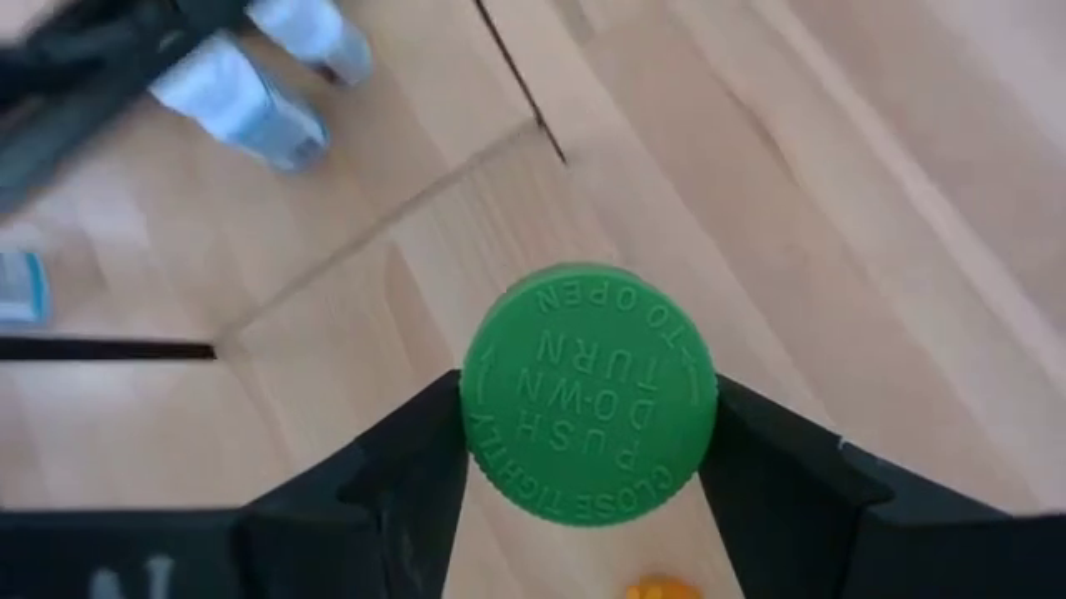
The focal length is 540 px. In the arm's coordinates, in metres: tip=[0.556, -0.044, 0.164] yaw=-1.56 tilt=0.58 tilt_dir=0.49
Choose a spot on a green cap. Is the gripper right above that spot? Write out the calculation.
Green cap: pixel (590, 383)
Where the gripper would land: (586, 390)
Gap right in the image ≈ 0.004 m
Gap up in the image ≈ 0.001 m
Image right, in the arm's axes = (cos(yaw), sin(yaw)) = (cos(-1.56), sin(-1.56)) = (0.011, -1.000)
Image up, in the arm's axes = (-sin(yaw), cos(yaw)) = (1.000, 0.011)
Move = gap right × image right + gap up × image up = 0.004 × (0.011, -1.000) + 0.001 × (1.000, 0.011) = (0.001, -0.004) m
New position = tip + move = (0.556, -0.044) + (0.001, -0.004) = (0.557, -0.048) m
Distance to move = √(0.001² + (-0.004)²) = 0.004 m
Lined up (within 0.02 m)? 0.004 < 0.02, so yes
